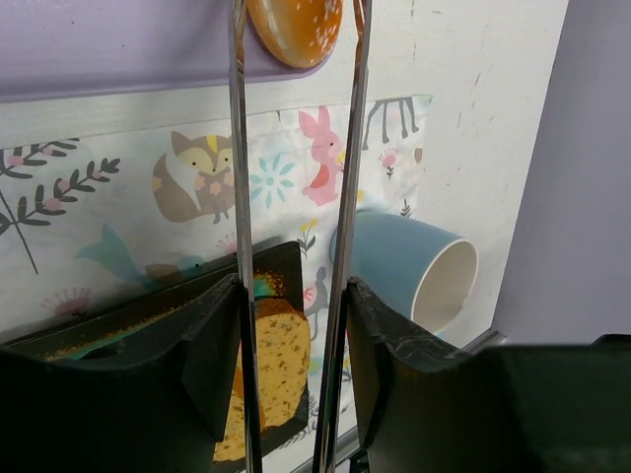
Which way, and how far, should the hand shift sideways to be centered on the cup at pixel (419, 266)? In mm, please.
right: 82 millimeters
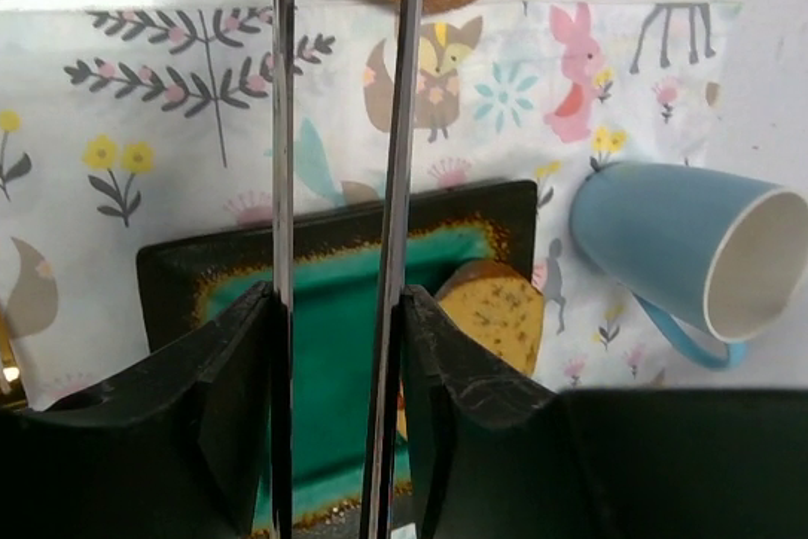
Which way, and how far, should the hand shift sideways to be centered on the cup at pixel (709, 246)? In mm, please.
right: 169 millimeters
